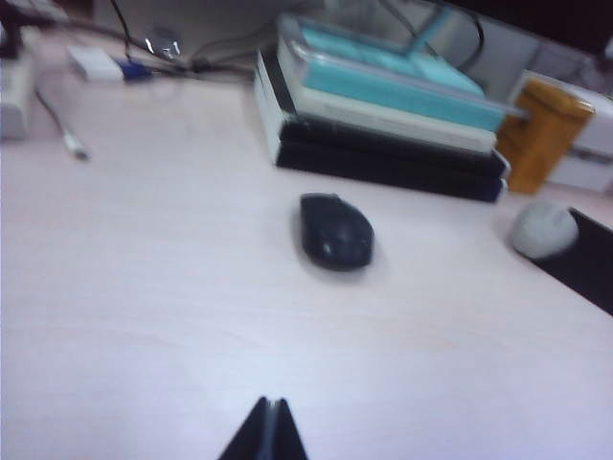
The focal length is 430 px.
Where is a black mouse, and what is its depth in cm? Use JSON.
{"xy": [335, 230], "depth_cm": 33.9}
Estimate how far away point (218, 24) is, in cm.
61.8
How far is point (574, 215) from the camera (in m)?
0.605
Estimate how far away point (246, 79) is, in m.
0.630
